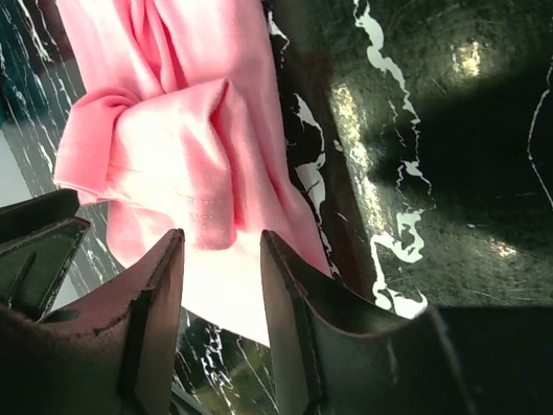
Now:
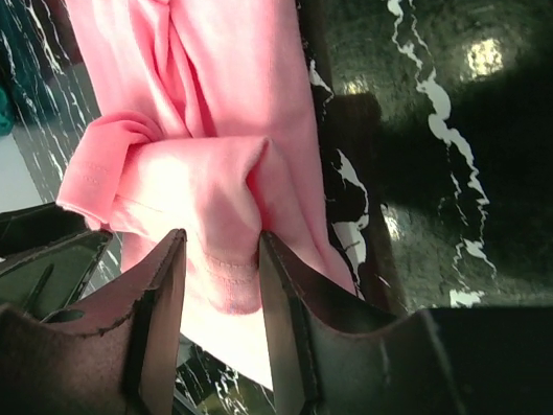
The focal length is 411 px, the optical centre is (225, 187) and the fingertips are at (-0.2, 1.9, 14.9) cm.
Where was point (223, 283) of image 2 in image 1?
[195, 220]
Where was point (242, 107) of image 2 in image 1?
[210, 61]
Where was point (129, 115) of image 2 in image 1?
[111, 90]
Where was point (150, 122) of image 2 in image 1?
[130, 94]
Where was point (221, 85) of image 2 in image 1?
[192, 45]
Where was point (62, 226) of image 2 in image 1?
[46, 216]
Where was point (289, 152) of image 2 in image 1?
[250, 95]
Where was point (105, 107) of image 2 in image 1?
[90, 85]
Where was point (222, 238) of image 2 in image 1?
[194, 177]
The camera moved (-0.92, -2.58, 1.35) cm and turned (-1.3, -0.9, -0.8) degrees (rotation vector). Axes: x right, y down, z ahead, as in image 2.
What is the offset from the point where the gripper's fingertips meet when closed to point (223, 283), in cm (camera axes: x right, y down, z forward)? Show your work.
Same point in image 1: (195, 220)
Lens distortion: small
With the camera's turn undone = (195, 220) rotated by (1.3, 0.9, 0.8) degrees = (201, 210)
Shift in y = 210 − 283 = -73 px
Pixels from centre = 210 − 187 = 23 px
Depth = (focal length × move down − pixels from centre × move ahead) ÷ shift = (411 × (-2.58) − 23 × 1.35) ÷ (-73) = (-1060.38 − 31.05) ÷ (-73) = -1091.43 ÷ (-73) = 15.0 cm
Right of the camera = (x − centre x) × depth ÷ focal length = (223 − 225) × 15.0 ÷ 411 = -0.1 cm
Down from the camera = (y − centre y) × depth ÷ focal length = (283 − 187) × 15.0 ÷ 411 = 3.5 cm
Offset = (right, down, depth) − fingertips = (-0.1, 3.5, 15.0) − (-0.2, 1.9, 14.9) = (0.1, 1.6, 0.1) cm
Between the fingers? yes
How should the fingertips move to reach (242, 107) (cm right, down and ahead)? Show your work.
Same point in image 1: (210, 61)
Lens distortion: small
With the camera's turn undone = (210, 61) rotated by (1.3, 0.9, 0.8) degrees = (218, 51)
Shift in y = 51 − 107 = -56 px
Pixels from centre = 51 − 187 = -136 px
Depth = (focal length × move down − pixels from centre × move ahead) ÷ shift = (411 × (-2.58) − (-136) × 1.35) ÷ (-56) = (-1060.38 − (-183.6)) ÷ (-56) = -876.78 ÷ (-56) = 15.7 cm
Right of the camera = (x − centre x) × depth ÷ focal length = (242 − 225) × 15.7 ÷ 411 = 0.6 cm
Down from the camera = (y − centre y) × depth ÷ focal length = (107 − 187) × 15.7 ÷ 411 = -3.1 cm
Offset = (right, down, depth) − fingertips = (0.6, -3.1, 15.7) − (-0.2, 1.9, 14.9) = (0.8, -5.0, 0.8) cm
Between the fingers? no
